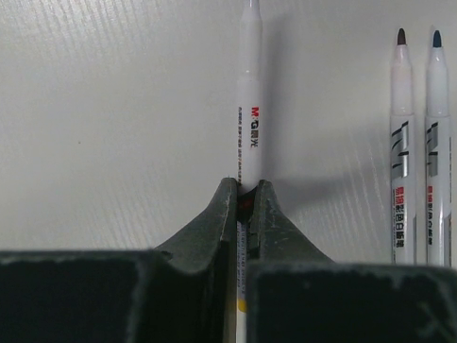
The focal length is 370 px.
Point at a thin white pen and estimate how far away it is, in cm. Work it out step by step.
Position in the image: (438, 123)
Edge pixels: (426, 148), (450, 148)
Span in the image = 450 - 426 = 24 px
True span ≈ 1.0 cm
Distance from the camera = focal length · true span / span in the image = 370 · 1.0 / 24 = 15.4 cm
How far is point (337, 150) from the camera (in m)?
0.164
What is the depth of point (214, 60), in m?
0.153
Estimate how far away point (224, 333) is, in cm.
6.8
